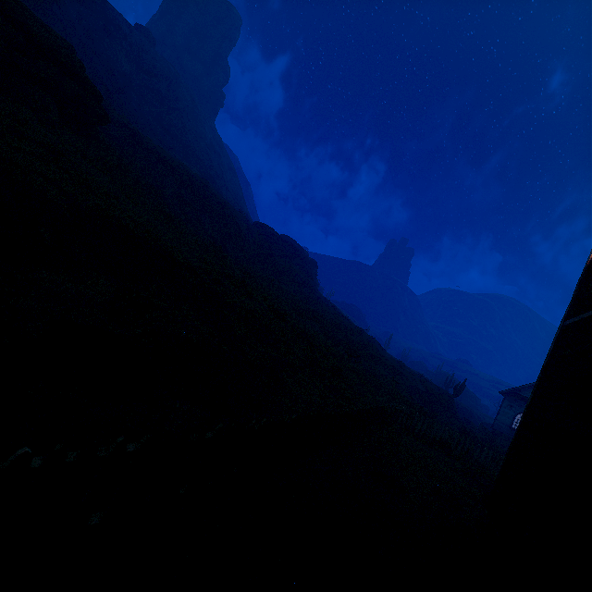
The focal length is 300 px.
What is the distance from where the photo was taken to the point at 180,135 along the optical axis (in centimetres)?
4503

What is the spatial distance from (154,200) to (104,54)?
2663cm

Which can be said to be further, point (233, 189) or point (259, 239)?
point (233, 189)

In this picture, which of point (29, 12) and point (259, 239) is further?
point (259, 239)

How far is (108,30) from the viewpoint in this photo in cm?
3384

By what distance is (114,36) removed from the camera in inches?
1366

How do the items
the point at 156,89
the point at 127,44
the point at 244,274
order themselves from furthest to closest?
the point at 156,89, the point at 127,44, the point at 244,274

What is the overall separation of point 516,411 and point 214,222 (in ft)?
126

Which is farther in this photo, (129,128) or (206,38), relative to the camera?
(206,38)

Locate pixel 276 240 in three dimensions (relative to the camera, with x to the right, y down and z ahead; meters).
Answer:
(-2.96, -8.33, 44.06)

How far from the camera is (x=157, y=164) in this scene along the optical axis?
25594mm

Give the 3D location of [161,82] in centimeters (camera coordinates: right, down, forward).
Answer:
(-1976, -3131, 4347)

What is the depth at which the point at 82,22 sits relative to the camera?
30.7m

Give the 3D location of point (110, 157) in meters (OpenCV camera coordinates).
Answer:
(-9.64, -7.19, 15.39)

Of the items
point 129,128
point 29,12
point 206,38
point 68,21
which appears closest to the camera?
point 29,12

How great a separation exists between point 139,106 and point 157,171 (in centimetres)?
2059

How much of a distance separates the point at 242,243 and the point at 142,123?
66.8 feet

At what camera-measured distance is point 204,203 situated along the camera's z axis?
97.0 feet

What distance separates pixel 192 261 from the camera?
11609mm

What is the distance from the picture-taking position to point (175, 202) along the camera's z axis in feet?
78.4

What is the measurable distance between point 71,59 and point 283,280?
24399 mm

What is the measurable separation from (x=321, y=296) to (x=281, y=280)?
1222 centimetres

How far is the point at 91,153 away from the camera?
12.9 meters
